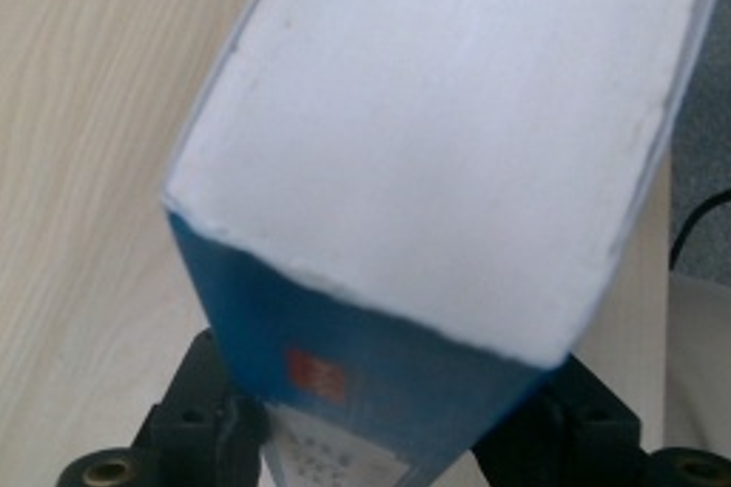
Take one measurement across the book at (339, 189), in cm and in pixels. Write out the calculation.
Physical span ≈ 3.6 cm
Endpoints: (188, 126), (597, 298)
Span in pixels = √((597 - 188)² + (298 - 126)²) = 444 px
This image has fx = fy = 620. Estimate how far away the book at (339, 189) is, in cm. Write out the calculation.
Depth = focal length × physical span / span in pixels = 620 × 3.6 / 444 = 5.0 cm
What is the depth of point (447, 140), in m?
0.050
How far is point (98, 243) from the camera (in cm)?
31.7
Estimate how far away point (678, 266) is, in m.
1.114
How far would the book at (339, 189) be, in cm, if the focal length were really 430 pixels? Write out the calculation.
Depth = focal length × physical span / span in pixels = 430 × 3.6 / 444 = 3.5 cm
